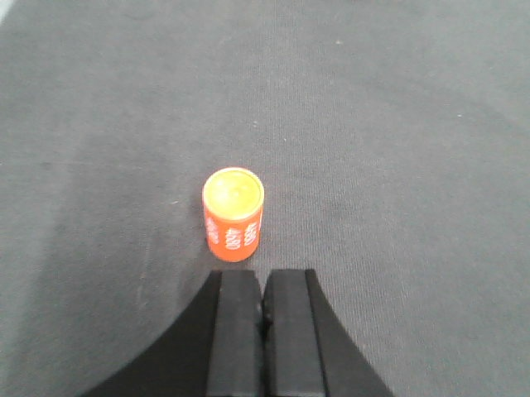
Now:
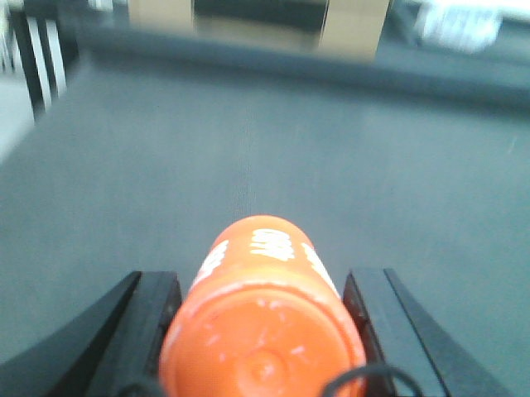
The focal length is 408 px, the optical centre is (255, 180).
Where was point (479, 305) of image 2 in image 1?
[519, 182]
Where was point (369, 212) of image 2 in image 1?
[404, 88]
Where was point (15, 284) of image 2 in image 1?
[38, 179]
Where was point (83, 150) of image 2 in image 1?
[85, 33]
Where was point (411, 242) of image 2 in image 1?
[450, 118]
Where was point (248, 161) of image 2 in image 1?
[268, 36]
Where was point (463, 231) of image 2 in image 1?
[508, 103]
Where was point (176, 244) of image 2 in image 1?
[196, 133]
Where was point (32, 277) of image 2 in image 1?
[55, 172]
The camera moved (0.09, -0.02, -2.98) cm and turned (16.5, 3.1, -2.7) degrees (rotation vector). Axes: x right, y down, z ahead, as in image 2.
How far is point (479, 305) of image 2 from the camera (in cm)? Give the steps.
Same point in image 1: (519, 182)
Lens distortion: small
Corrected for the turn = (519, 182) rotated by (-16.5, -3.1, 2.7) degrees = (497, 313)
Parallax in x = 497 − 479 = 18 px
Pixels from centre = 497 − 255 = 242 px
Depth = (focal length × move right − pixels from centre × move ahead) / parallax = (408 × 0.09 − 242 × (-2.98)) / 18 = (36.72 − (-721.16)) / 18 = 757.88 / 18 = 42.1 cm
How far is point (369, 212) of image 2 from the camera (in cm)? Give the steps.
Same point in image 1: (404, 88)
Lens distortion: small
Corrected for the turn = (404, 88) rotated by (-16.5, -3.1, 2.7) degrees = (378, 214)
Parallax in x = 378 − 369 = 9 px, too small to triangulate
Estimated depth ≈ 52.5 cm
